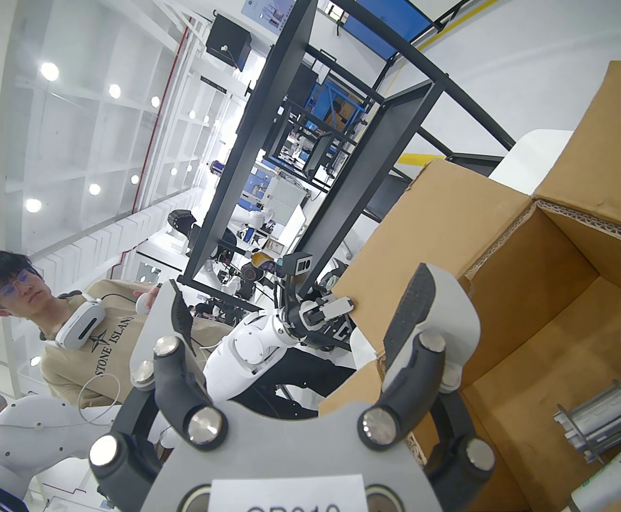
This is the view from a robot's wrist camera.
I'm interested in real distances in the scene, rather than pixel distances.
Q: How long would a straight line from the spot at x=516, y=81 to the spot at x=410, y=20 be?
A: Just about 191.3 cm.
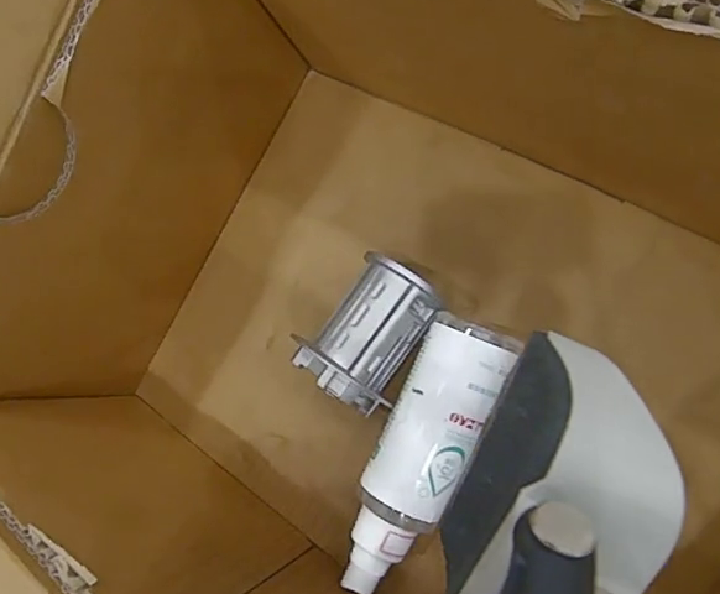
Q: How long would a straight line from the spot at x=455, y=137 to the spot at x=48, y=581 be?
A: Just about 26.2 cm.
